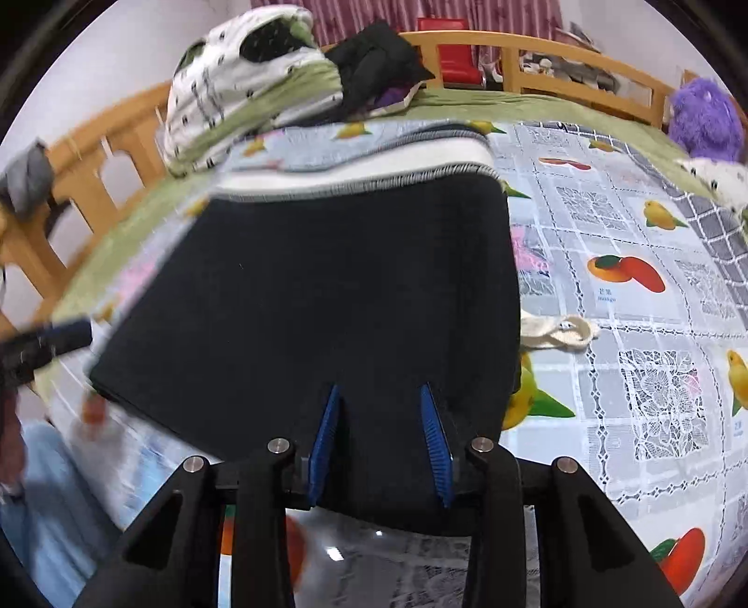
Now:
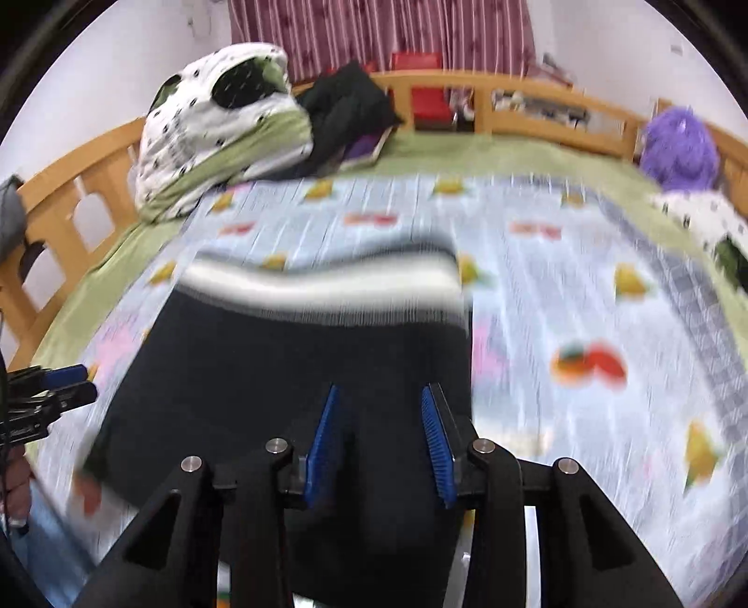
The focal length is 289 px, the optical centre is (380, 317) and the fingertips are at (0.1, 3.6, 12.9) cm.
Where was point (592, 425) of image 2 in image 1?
[635, 329]
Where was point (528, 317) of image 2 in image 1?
[562, 229]
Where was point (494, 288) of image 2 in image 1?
[527, 206]
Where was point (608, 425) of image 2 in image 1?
[652, 331]
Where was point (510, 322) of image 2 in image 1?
[545, 230]
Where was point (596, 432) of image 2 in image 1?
[640, 336]
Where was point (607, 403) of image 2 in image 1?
[647, 309]
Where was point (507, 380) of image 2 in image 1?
[546, 276]
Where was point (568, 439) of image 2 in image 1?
[613, 336]
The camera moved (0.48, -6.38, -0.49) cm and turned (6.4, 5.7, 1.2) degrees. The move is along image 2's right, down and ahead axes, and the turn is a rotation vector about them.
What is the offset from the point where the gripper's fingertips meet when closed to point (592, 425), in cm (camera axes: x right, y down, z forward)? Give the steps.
Same point in image 1: (635, 329)
Lens distortion: too large to triangulate
Depth: about 17.0 cm
Right of the camera: about 16.7 cm
Down from the camera: about 8.5 cm
From the fingertips = (right, down, depth) - fingertips = (16.7, 8.5, 17.0) - (0.1, 3.6, 12.9) = (16.6, 4.9, 4.1) cm
Would the fingertips close on that exact spot? no
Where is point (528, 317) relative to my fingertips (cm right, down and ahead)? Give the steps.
Same point in image 1: (562, 229)
Lens distortion: too large to triangulate
Depth: about 26.3 cm
Right of the camera: about 14.9 cm
Down from the camera: about 0.0 cm
From the fingertips = (right, down, depth) - fingertips = (14.9, 0.0, 26.3) - (0.1, 3.6, 12.9) = (14.8, -3.6, 13.4) cm
Would the fingertips close on that exact spot? no
